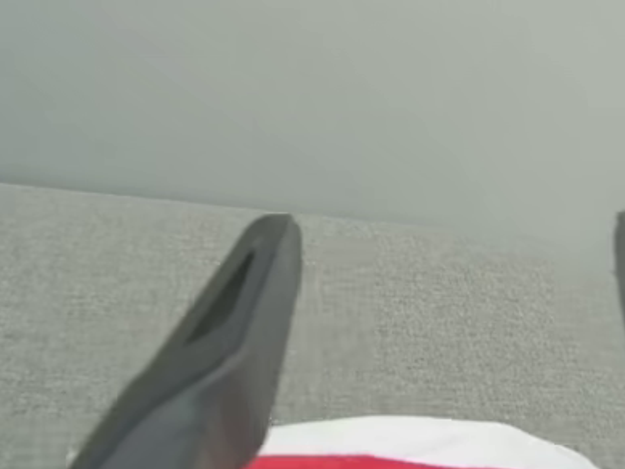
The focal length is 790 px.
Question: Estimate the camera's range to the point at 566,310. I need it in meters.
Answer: 0.393

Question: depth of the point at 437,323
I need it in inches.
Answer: 14.2

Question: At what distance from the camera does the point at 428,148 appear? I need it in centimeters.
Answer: 66.3

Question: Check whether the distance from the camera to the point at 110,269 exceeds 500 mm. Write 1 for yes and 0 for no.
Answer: 0

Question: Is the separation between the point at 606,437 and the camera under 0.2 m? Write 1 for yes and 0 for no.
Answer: 0

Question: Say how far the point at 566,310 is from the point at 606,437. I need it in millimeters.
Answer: 82

